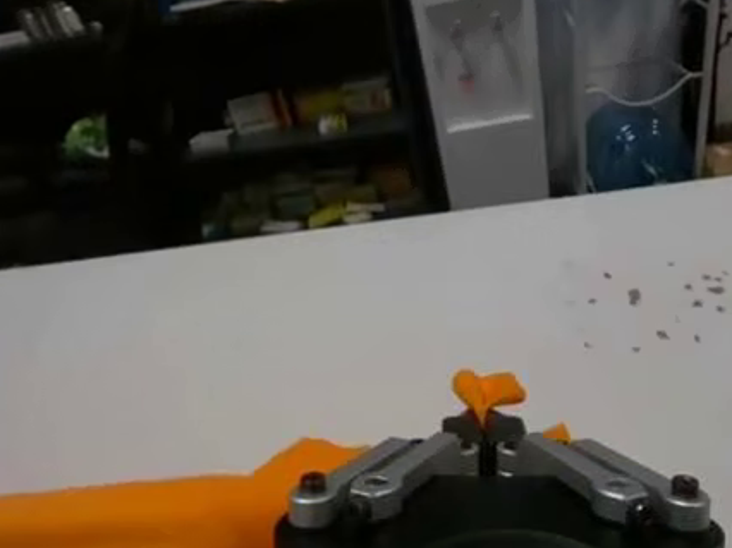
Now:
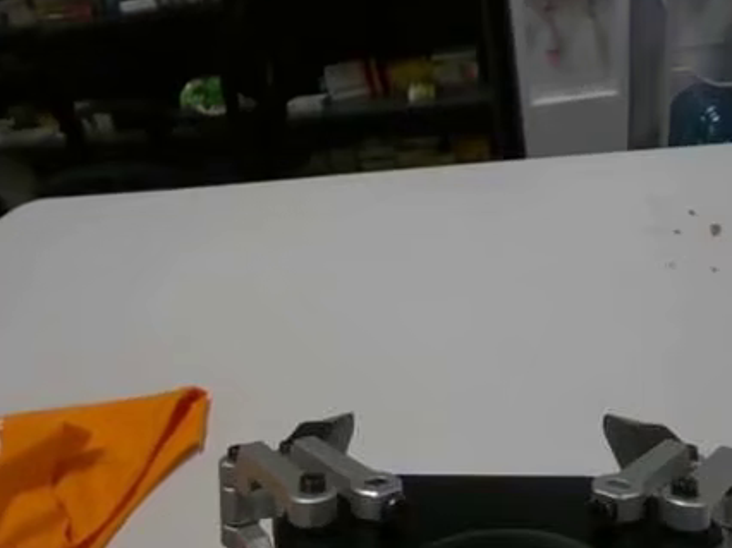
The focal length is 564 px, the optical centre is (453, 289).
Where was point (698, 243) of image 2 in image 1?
[617, 314]
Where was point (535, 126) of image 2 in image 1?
[452, 156]
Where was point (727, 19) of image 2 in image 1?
[633, 39]
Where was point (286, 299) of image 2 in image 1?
[141, 415]
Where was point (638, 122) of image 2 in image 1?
[555, 145]
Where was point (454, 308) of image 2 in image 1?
[342, 417]
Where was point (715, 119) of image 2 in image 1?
[630, 138]
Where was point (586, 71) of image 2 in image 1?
[499, 96]
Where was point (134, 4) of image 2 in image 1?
[2, 40]
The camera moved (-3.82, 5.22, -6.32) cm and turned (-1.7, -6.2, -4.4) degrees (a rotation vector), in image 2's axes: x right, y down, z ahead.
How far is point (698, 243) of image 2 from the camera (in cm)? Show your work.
Same point in image 1: (617, 314)
Lens distortion: small
With the camera's turn undone = (617, 314) rotated by (1.7, 6.2, 4.4) degrees = (683, 313)
Parallax in y = 313 − 243 = 70 px
Pixels from centre = 313 − 289 = 24 px
Depth = (focal length × move down − pixels from centre × move ahead) / parallax = (564 × 5.22 − 24 × (-6.32)) / 70 = (2944.08 − (-151.68)) / 70 = 3095.76 / 70 = 44.2 cm
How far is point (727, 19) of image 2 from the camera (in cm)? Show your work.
Same point in image 1: (633, 39)
Lens distortion: small
With the camera's turn undone = (633, 39) rotated by (1.7, 6.2, 4.4) degrees = (727, 25)
Parallax in y = 25 − 19 = 6 px, too small to triangulate
Depth by eye ≈ 171.4 cm
